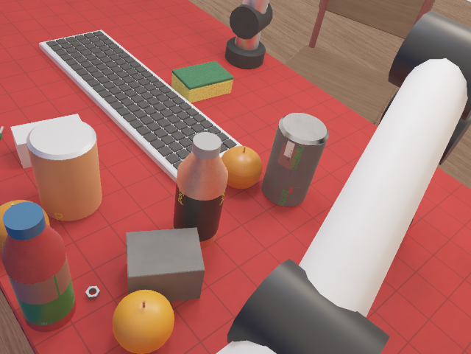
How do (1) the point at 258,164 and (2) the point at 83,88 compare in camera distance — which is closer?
(1) the point at 258,164

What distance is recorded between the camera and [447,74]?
1.193 ft

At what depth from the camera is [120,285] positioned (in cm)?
48.0

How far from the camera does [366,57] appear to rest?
2.964 m

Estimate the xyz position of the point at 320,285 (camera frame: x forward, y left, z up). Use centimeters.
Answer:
(28.2, -5.6, -7.2)

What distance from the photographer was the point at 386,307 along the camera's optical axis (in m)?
0.512

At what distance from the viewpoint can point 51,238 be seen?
367 mm

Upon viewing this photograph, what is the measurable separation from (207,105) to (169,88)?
0.073 metres

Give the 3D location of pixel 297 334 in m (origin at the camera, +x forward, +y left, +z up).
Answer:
(0.260, -0.038, -0.096)

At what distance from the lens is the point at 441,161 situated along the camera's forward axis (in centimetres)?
47.4

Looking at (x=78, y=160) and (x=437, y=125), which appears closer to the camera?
(x=437, y=125)

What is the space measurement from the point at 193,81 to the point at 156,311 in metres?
0.446

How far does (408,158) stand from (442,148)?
0.042 m

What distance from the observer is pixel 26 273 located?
1.174 feet

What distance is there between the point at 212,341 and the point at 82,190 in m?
0.228

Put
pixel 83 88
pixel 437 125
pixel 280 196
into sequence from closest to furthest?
pixel 437 125, pixel 280 196, pixel 83 88

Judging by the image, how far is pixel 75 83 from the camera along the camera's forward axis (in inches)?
29.28

